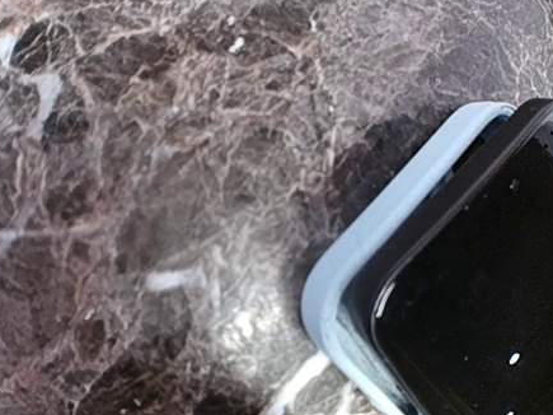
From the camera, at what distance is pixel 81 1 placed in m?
0.066

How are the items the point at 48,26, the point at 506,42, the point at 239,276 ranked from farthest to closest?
1. the point at 506,42
2. the point at 239,276
3. the point at 48,26

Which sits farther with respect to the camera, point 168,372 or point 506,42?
point 506,42

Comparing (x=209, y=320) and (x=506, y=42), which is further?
(x=506, y=42)

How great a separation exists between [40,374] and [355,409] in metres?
0.076

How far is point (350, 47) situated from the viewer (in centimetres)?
8.8

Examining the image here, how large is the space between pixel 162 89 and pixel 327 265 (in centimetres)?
4.6

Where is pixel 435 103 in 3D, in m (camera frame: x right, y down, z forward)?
(0.038, -0.025, 0.099)

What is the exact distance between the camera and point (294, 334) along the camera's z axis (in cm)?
9.2

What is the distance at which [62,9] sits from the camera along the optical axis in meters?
0.065

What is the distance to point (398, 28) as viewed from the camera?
92mm

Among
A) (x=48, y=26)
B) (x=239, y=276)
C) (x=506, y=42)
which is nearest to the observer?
(x=48, y=26)

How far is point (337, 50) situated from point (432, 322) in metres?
0.058

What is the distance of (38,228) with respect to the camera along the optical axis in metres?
0.069

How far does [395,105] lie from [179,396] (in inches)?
3.09

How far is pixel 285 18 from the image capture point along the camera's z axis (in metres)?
0.081

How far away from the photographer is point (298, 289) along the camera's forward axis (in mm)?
91

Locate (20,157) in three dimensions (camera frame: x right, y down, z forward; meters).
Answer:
(-0.044, -0.009, 0.066)

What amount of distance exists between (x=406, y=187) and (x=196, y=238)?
0.043m

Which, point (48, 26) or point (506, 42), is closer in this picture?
point (48, 26)

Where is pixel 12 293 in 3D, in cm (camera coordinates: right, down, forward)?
(-4.8, 1.5, 6.8)

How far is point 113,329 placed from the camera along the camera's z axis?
0.250 ft

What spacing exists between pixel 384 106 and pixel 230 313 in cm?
5.5
